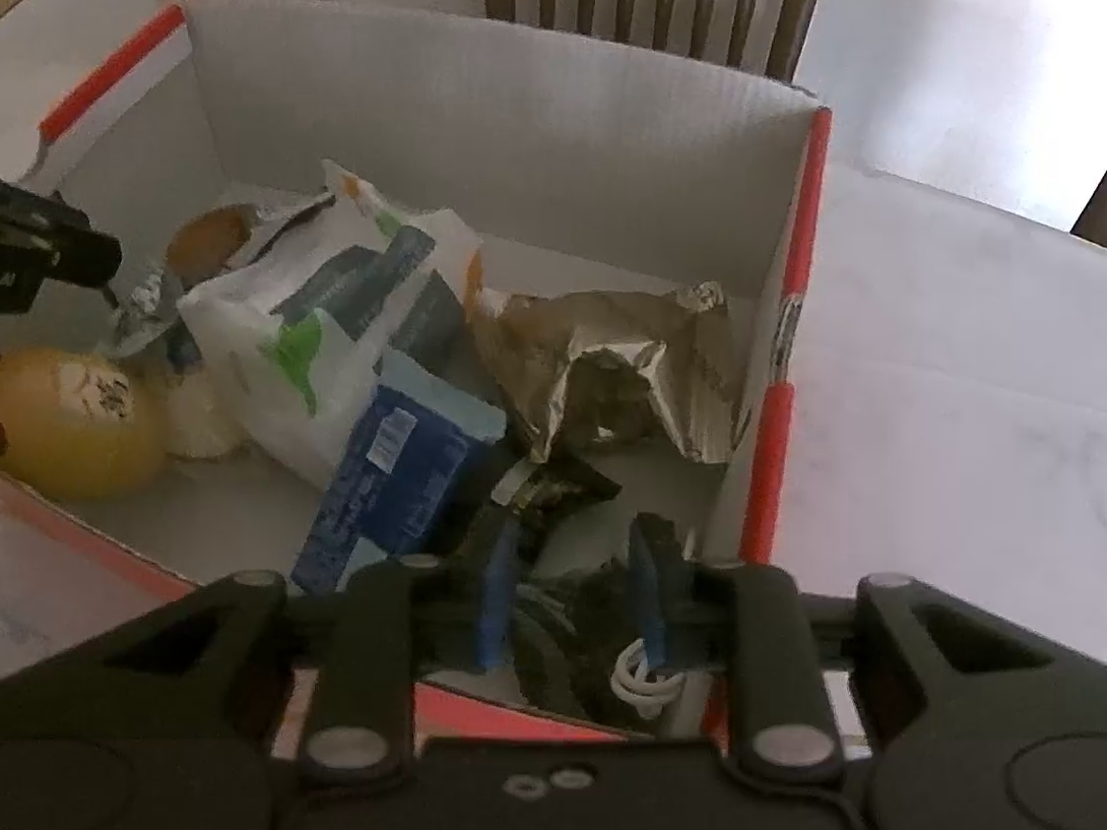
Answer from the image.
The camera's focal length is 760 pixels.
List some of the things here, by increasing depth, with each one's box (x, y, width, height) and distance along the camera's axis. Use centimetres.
- white plastic bag: [178, 163, 302, 325]; 21.4 cm
- blue packet: [291, 348, 215, 245]; 22.0 cm
- gold foil wrapper: [472, 282, 267, 182]; 24.2 cm

